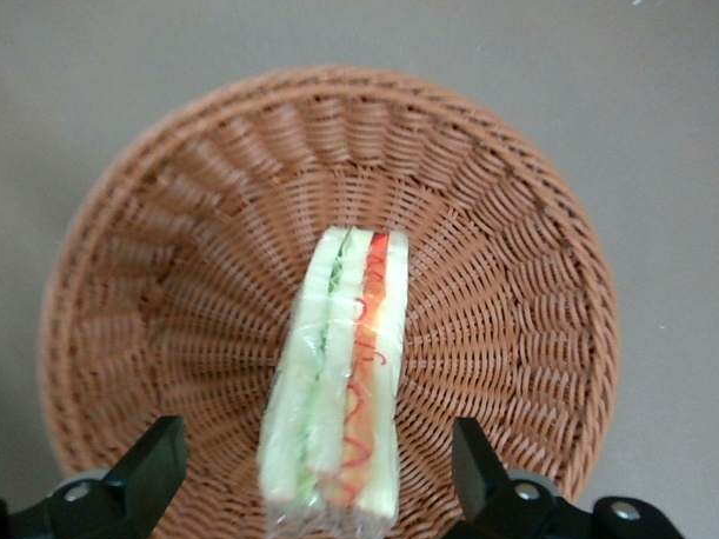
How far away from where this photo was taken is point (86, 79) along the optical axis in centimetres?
26.3

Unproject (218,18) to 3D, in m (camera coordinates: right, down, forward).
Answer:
(-0.082, -0.146, 0.265)

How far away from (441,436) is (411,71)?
0.726 ft

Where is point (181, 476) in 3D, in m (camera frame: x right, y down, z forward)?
(-0.058, 0.067, 0.146)

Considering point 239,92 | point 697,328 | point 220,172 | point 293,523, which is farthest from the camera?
point 697,328

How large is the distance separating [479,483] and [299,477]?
0.068 metres

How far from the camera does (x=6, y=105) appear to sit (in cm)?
26.1

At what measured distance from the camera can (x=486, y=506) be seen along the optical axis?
0.327 feet

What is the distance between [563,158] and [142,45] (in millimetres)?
260

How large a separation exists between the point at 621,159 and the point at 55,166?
13.51 inches

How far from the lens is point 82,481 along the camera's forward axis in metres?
0.106

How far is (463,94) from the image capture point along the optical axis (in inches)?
10.92

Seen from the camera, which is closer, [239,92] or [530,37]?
[239,92]

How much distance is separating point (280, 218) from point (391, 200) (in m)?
0.065

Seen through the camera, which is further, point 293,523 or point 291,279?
point 291,279

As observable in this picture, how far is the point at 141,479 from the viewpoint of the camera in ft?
0.383

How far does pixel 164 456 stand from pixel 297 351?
7.5 cm

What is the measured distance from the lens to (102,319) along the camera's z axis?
0.774 feet

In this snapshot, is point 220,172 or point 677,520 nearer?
point 220,172

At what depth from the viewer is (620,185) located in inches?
11.33

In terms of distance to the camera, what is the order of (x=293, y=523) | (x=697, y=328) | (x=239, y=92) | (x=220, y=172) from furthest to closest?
(x=697, y=328) → (x=220, y=172) → (x=239, y=92) → (x=293, y=523)

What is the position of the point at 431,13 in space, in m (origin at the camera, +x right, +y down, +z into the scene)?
(0.043, -0.152, 0.273)

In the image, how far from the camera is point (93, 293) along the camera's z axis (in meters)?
0.228
